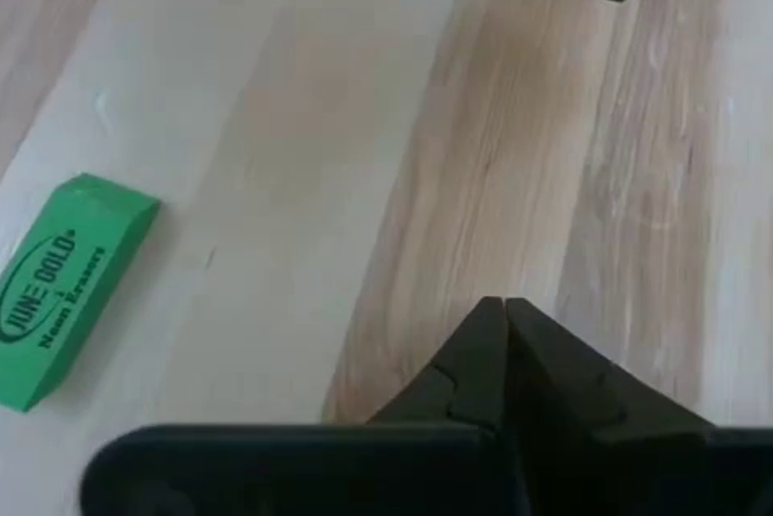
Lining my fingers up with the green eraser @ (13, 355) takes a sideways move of 98 mm left.
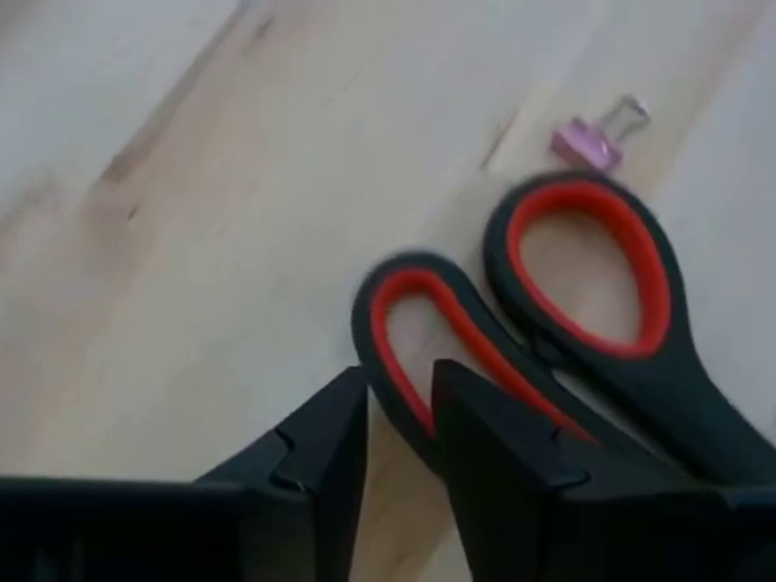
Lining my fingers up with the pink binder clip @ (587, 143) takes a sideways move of 50 mm right.
